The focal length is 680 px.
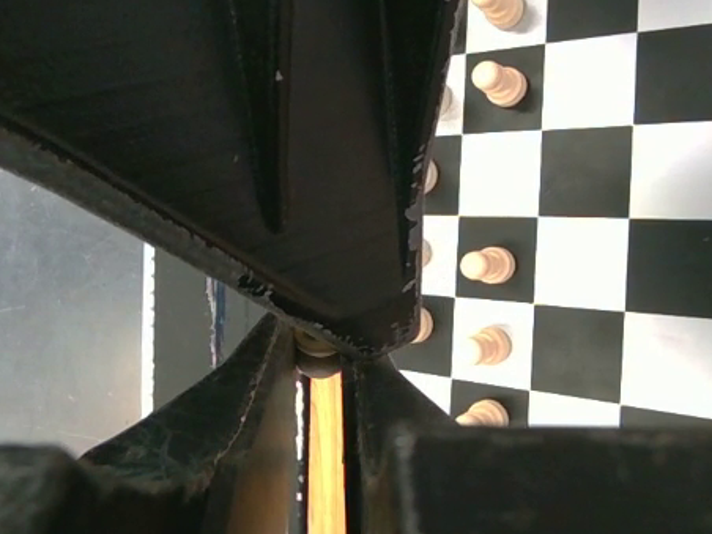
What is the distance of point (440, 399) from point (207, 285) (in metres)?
0.17

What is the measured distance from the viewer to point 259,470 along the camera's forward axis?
86 millimetres

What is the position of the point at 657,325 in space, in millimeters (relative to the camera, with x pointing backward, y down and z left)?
(-253, 22, -112)

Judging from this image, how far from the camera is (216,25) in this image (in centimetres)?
7.7

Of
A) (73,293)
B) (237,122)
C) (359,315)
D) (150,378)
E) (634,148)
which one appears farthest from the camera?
(73,293)

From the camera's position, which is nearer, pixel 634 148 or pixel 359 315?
pixel 359 315

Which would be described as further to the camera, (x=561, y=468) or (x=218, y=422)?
(x=218, y=422)

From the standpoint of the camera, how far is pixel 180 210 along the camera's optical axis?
0.08 meters

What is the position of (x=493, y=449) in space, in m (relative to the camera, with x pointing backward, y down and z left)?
(-0.034, 0.009, -0.007)

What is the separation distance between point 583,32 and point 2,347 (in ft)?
1.57

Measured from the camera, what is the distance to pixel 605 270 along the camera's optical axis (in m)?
0.26

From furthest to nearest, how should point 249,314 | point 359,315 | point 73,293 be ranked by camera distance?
point 73,293
point 249,314
point 359,315

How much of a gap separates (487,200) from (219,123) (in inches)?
8.67

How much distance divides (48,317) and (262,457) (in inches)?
18.17

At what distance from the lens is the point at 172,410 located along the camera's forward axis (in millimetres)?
91

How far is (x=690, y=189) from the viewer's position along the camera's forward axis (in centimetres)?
24.6

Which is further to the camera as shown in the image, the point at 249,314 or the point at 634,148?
the point at 249,314

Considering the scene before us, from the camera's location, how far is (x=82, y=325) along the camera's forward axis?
1.549 feet

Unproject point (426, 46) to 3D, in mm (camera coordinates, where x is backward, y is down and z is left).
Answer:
(-87, -29, -9)

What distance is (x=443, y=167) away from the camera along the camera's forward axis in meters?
0.30

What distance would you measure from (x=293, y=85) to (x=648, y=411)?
220mm

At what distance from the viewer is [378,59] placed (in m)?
0.09
